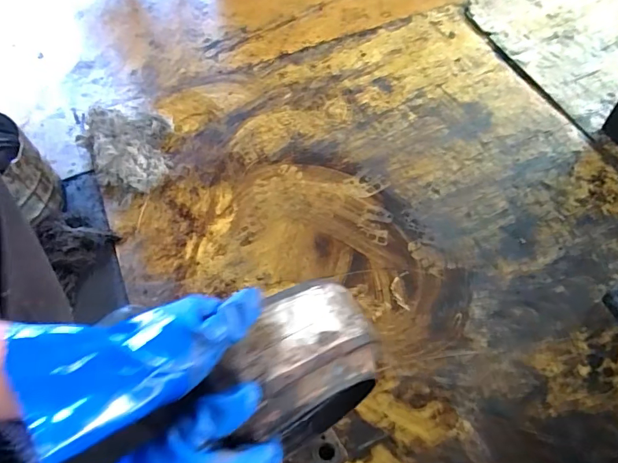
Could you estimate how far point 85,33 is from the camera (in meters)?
1.270

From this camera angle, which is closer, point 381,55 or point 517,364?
point 517,364

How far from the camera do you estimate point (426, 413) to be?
65.7 centimetres

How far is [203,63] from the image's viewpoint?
1.145 m

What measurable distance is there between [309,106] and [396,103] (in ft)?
0.677

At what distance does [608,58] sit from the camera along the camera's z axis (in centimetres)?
109.7

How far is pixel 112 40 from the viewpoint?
4.089 feet

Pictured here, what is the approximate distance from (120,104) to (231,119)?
0.279 meters

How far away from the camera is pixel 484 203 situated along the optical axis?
861 mm

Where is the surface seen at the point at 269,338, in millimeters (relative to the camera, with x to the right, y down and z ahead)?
(-34, 93, 384)

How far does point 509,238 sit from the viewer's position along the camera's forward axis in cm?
81.7

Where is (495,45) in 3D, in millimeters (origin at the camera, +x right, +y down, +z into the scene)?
(483, -484, 1135)

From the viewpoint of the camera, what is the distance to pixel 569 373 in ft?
2.223

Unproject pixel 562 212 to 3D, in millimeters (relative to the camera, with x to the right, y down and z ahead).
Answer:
(491, -37, 845)

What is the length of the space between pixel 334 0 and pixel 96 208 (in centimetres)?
89.1

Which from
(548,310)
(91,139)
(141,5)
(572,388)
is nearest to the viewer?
(572,388)

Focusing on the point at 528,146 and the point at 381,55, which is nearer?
the point at 528,146

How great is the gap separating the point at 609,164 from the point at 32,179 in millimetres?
1135

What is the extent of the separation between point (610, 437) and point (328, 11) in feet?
3.807

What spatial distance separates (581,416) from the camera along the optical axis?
2.121 feet

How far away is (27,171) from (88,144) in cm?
17.8

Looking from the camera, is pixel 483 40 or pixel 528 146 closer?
pixel 528 146

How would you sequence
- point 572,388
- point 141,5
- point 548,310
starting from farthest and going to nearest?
point 141,5
point 548,310
point 572,388
